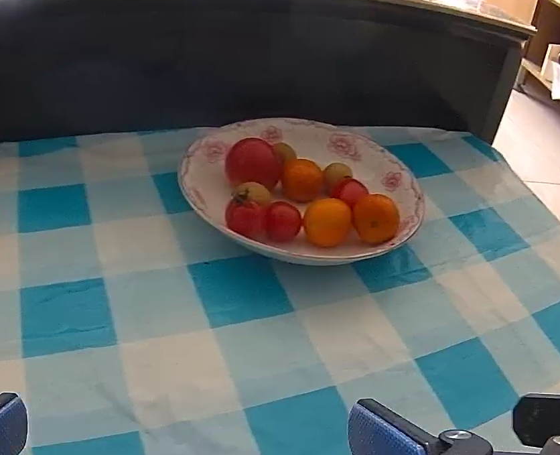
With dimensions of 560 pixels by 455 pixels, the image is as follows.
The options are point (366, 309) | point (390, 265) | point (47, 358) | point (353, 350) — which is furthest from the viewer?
point (390, 265)

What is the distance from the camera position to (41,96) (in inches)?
15.36

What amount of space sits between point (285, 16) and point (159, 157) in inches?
6.47

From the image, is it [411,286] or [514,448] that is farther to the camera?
[411,286]

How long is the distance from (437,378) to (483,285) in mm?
97

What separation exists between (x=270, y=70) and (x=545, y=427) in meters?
0.37

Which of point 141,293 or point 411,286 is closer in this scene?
point 141,293

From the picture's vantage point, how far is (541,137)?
129.5 cm

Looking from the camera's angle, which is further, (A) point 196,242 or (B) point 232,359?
(A) point 196,242

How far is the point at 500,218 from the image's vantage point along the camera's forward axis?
40.8 centimetres

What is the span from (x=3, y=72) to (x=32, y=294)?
0.701ft

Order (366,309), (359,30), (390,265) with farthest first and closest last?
(359,30)
(390,265)
(366,309)

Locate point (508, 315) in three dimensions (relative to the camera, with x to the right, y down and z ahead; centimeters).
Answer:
(16.3, 5.7, 32.3)

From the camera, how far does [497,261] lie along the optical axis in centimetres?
36.5

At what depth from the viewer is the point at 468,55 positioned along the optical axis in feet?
1.55

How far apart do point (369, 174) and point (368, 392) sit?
195 mm

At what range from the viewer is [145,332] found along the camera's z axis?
0.27 meters

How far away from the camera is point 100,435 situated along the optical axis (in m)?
0.22

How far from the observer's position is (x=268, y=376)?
26.4cm

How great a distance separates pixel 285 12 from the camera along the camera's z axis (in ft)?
1.31

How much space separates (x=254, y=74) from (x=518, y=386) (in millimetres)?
328

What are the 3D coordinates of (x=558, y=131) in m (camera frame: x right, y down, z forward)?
(0.874, -0.314, 1.368)

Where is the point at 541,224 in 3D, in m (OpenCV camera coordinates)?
(0.236, -0.009, 0.407)
